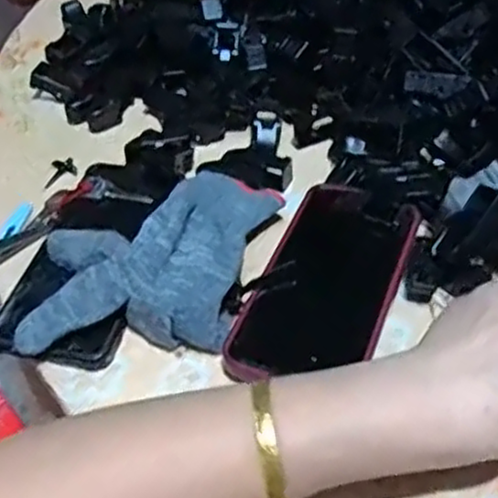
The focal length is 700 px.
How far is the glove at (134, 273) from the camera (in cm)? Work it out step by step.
Edges: (14, 348), (282, 195)
Physical span: about 18.9 cm
Span in pixels = sqrt((282 - 14)^2 + (348 - 195)^2) = 309 px
Depth = focal length * physical span / span in pixels = 700 * 18.9 / 309 = 42.8 cm
